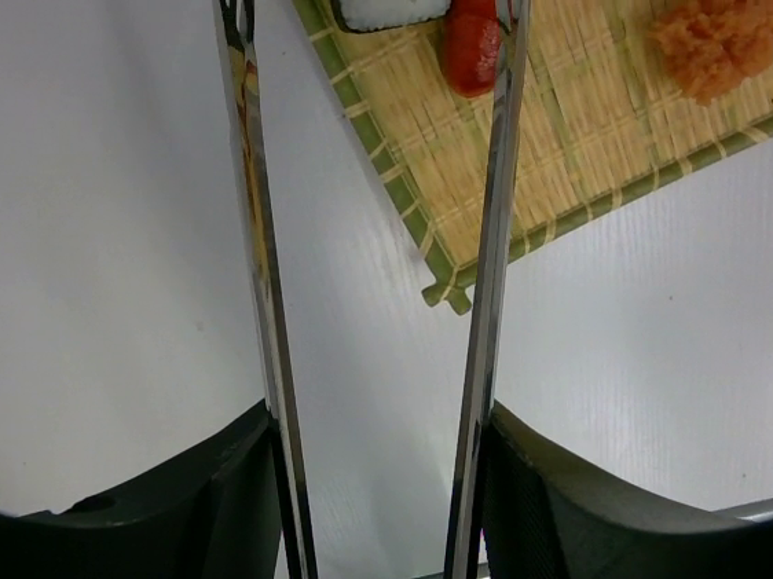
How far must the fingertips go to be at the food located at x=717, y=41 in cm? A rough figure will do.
18cm
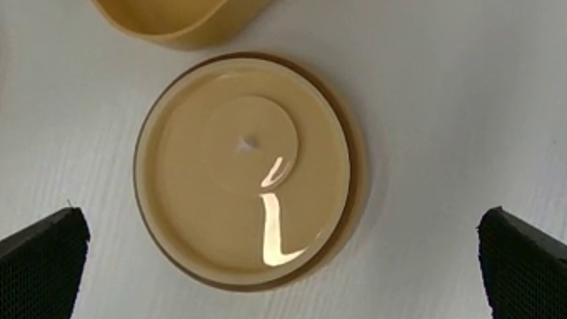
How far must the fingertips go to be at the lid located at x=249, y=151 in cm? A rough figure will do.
16cm
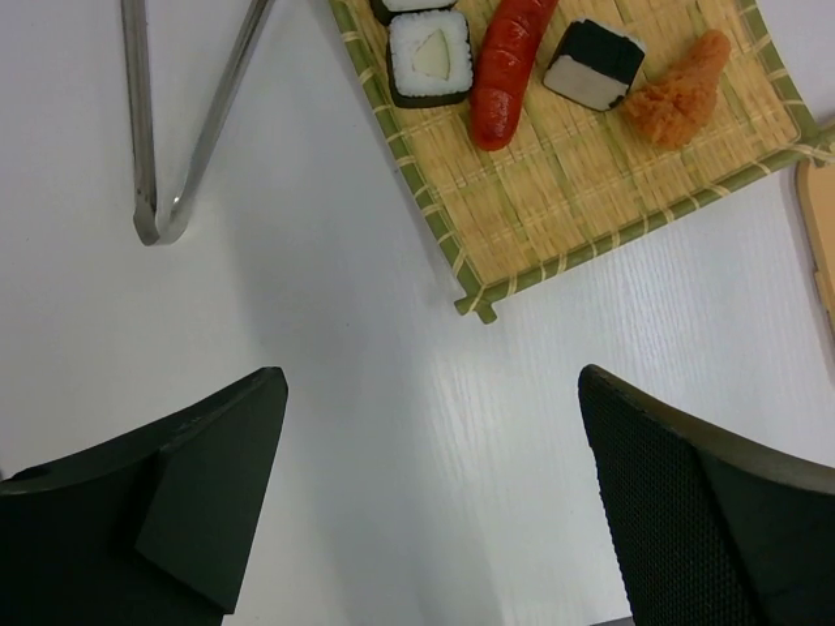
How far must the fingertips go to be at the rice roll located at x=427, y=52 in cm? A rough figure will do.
18cm
